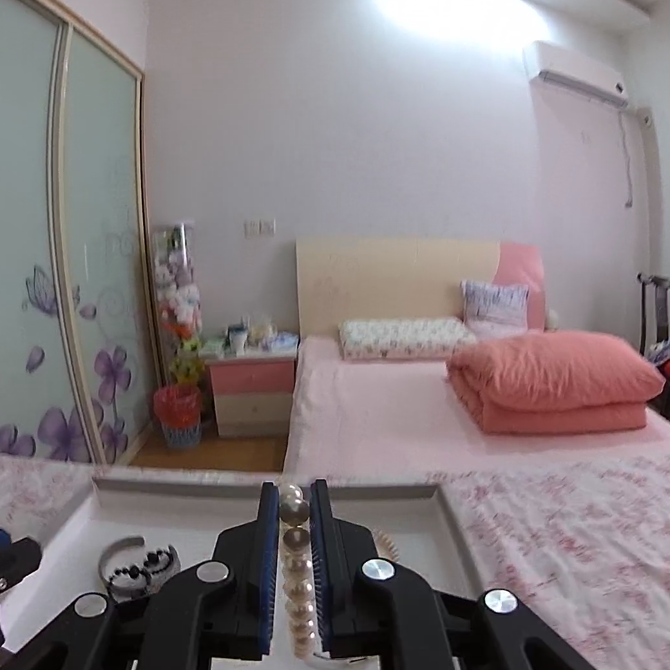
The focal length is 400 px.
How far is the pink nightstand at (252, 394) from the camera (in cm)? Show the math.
Actual size: about 44.9 cm
Opposite edges: (250, 350), (255, 435)
Apparent size = sqrt((255 - 250)^2 + (435 - 350)^2) = 85 px
Depth = focal length * actual size / apparent size = 400 * 44.9 / 85 = 211.3 cm
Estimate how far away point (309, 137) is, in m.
1.884
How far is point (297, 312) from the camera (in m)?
2.224
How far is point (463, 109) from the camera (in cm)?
173.9
